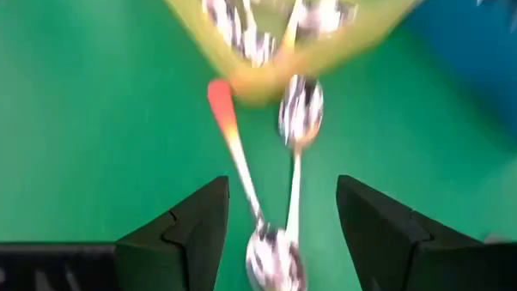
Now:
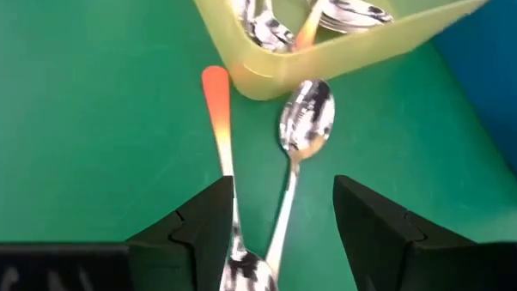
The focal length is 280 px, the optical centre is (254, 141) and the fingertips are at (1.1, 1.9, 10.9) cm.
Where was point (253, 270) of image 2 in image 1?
[276, 237]
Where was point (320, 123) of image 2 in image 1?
[312, 112]
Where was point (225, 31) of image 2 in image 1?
[218, 52]
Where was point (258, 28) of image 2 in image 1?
[246, 42]
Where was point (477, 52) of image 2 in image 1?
[442, 28]
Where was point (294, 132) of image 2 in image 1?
[291, 123]
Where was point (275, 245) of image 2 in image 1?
[291, 216]
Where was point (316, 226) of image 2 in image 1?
[325, 197]
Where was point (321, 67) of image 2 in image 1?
[305, 66]
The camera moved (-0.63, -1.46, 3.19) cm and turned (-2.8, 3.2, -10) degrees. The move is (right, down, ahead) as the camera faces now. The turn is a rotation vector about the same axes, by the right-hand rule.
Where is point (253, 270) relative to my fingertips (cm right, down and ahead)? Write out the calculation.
In image 1: (276, 237)
Lens distortion: small
With the camera's turn undone = (276, 237) rotated by (2.8, -3.2, 10) degrees = (245, 223)
Parallax in y = 223 - 270 = -47 px
Pixels from centre = 223 - 141 = 82 px
Depth = (focal length * move down - pixels from centre * move ahead) / parallax = (280 * (-1.46) - 82 * 3.19) / (-47) = (-408.8 - 261.58) / (-47) = -670.38 / (-47) = 14.3 cm
Right of the camera = (x - centre x) * depth / focal length = (253 - 254) * 14.3 / 280 = -0.1 cm
Down from the camera = (y - centre y) * depth / focal length = (270 - 141) * 14.3 / 280 = 6.6 cm
Offset = (right, down, depth) - fingertips = (-0.1, 6.6, 14.3) - (1.1, 1.9, 10.9) = (-1.2, 4.7, 3.4) cm
Between the fingers? no
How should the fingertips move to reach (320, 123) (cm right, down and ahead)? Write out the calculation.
In image 1: (312, 112)
Lens distortion: small
With the camera's turn undone = (312, 112) rotated by (2.8, -3.2, 10) degrees = (302, 108)
Parallax in x = 302 - 320 = -18 px
Pixels from centre = 302 - 254 = 48 px
Depth = (focal length * move right - pixels from centre * move ahead) / parallax = (280 * (-0.63) - 48 * 3.19) / (-18) = (-176.4 - 153.12) / (-18) = -329.52 / (-18) = 18.3 cm
Right of the camera = (x - centre x) * depth / focal length = (320 - 254) * 18.3 / 280 = 4.3 cm
Down from the camera = (y - centre y) * depth / focal length = (123 - 141) * 18.3 / 280 = -1.2 cm
Offset = (right, down, depth) - fingertips = (4.3, -1.2, 18.3) - (1.1, 1.9, 10.9) = (3.2, -3.1, 7.4) cm
Between the fingers? no
